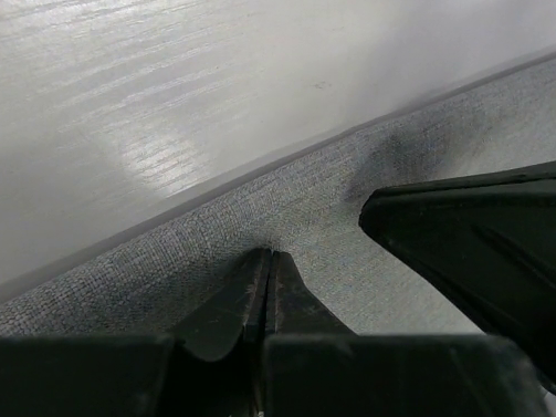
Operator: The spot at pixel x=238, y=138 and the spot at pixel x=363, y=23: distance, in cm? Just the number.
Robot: 5.8
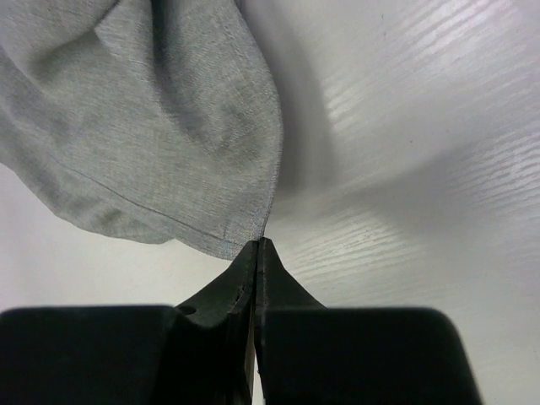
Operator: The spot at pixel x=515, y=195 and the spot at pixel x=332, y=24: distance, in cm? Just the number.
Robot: 11.2
